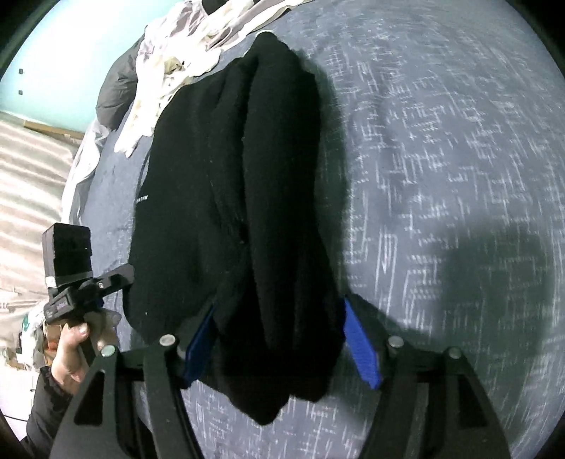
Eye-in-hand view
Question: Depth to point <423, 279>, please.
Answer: 0.086 m.

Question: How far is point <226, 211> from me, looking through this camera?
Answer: 0.123 m.

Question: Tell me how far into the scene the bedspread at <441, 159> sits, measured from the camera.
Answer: 0.087 m.

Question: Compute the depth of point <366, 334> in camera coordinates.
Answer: 0.075 m.

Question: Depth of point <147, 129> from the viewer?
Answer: 0.308 m.

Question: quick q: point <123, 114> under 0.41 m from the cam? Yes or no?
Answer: No.

